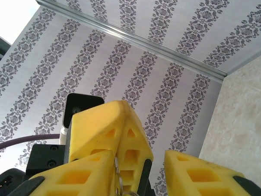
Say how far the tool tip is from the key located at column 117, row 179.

That's about 0.9 inches.

